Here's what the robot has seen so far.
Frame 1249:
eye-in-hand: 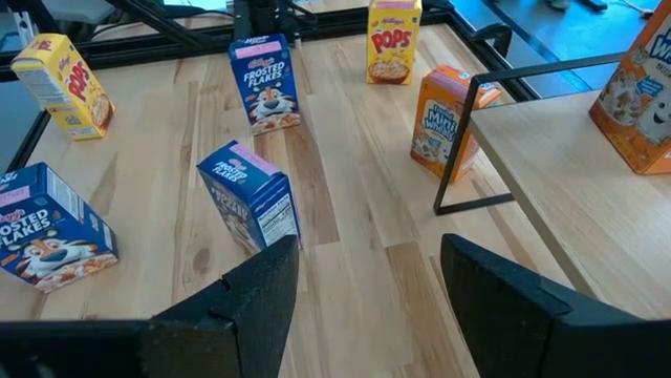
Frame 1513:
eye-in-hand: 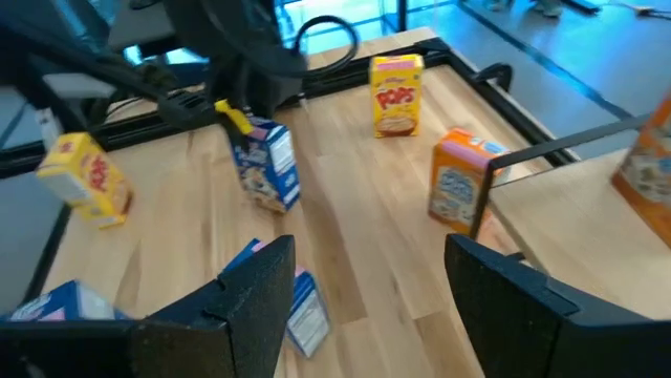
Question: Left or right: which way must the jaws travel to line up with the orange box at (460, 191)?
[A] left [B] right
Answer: [B]

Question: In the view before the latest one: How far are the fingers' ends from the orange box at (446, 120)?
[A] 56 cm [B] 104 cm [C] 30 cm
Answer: [C]

